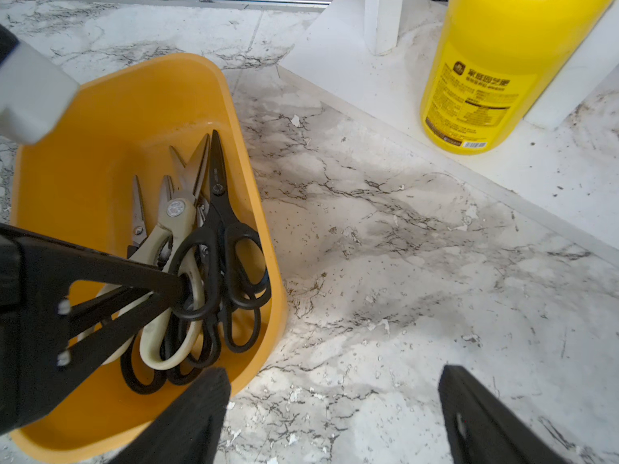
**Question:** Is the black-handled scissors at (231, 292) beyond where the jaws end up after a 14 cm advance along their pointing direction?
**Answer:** No

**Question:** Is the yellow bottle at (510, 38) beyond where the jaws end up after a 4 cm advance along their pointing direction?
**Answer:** Yes

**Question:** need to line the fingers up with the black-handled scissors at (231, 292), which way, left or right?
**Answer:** Left, I think.

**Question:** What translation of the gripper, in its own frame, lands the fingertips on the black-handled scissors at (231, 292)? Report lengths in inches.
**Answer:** Go 2.5 in left, 1.1 in down and 3.3 in forward.

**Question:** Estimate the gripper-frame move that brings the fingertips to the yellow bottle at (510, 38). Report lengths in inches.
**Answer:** The hand-frame displacement from the fingertips to the yellow bottle at (510, 38) is 3.5 in right, 4.3 in up and 3.8 in forward.

